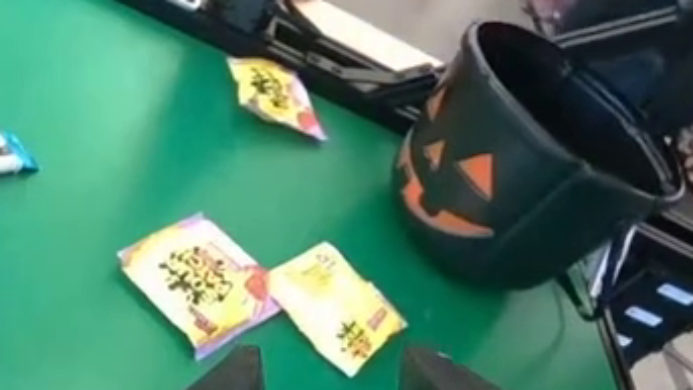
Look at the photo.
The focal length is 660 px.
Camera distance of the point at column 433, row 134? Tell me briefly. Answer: The range from the camera to the point at column 433, row 134 is 0.463 m.
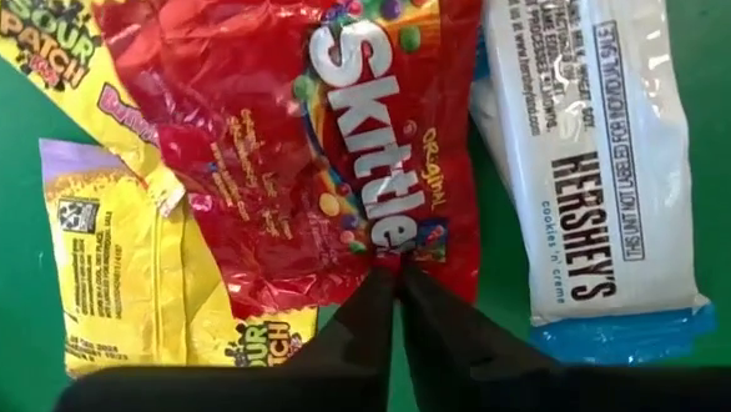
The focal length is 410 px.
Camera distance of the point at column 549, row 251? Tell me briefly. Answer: The range from the camera to the point at column 549, row 251 is 0.081 m.
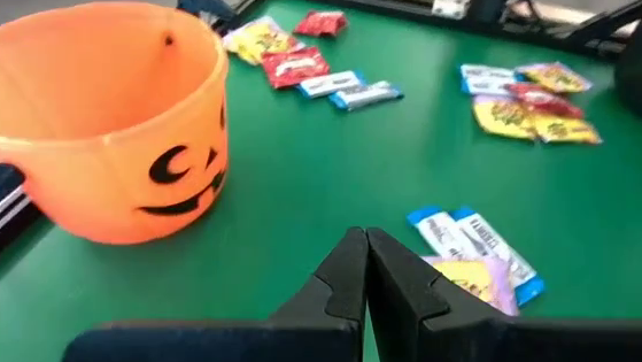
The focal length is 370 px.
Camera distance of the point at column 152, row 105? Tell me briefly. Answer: The range from the camera to the point at column 152, row 105 is 0.369 m.
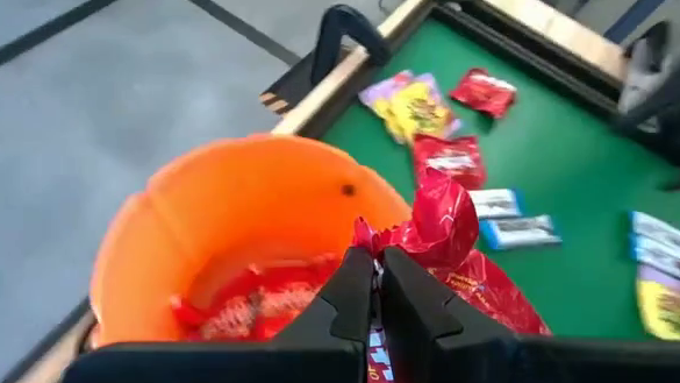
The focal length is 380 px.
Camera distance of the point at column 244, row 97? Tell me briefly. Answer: The range from the camera to the point at column 244, row 97 is 1.475 m.
